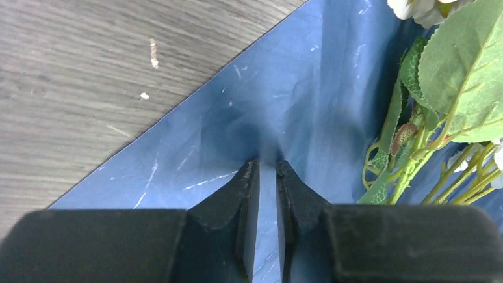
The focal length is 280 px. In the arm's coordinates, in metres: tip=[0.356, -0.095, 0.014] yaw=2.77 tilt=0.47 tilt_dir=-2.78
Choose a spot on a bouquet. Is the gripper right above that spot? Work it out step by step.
Bouquet: at (468, 99)
Going straight down, the gripper lands at: (265, 162)
Offset right in the image ≈ 0.070 m
Offset up in the image ≈ 0.046 m
Image right, in the arm's axes = (cos(yaw), sin(yaw)) = (cos(2.77), sin(2.77)) = (-0.932, 0.363)
Image up, in the arm's axes = (-sin(yaw), cos(yaw)) = (-0.363, -0.932)
Move = offset right * image right + offset up * image up = 0.070 * (-0.932, 0.363) + 0.046 * (-0.363, -0.932) = (-0.082, -0.017) m
Target = tip + move = (0.356, -0.095) + (-0.082, -0.017) = (0.274, -0.112) m
Distance to move = sqrt((-0.082)^2 + (-0.017)^2) = 0.084 m
Lined up (within 0.02 m)? 0.084 >= 0.02, so no
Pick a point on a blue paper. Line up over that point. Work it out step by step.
Blue paper: at (292, 105)
Going straight down, the gripper lands at: (265, 162)
Offset right in the image ≈ 0.013 m
Offset up in the image ≈ 0.033 m
Image right, in the arm's axes = (cos(yaw), sin(yaw)) = (cos(2.77), sin(2.77)) = (-0.932, 0.363)
Image up, in the arm's axes = (-sin(yaw), cos(yaw)) = (-0.363, -0.932)
Move = offset right * image right + offset up * image up = 0.013 * (-0.932, 0.363) + 0.033 * (-0.363, -0.932) = (-0.024, -0.026) m
Target = tip + move = (0.356, -0.095) + (-0.024, -0.026) = (0.332, -0.121) m
Distance to move = sqrt((-0.024)^2 + (-0.026)^2) = 0.035 m
Lined up before the move (within 0.02 m)? 0.035 >= 0.02, so no
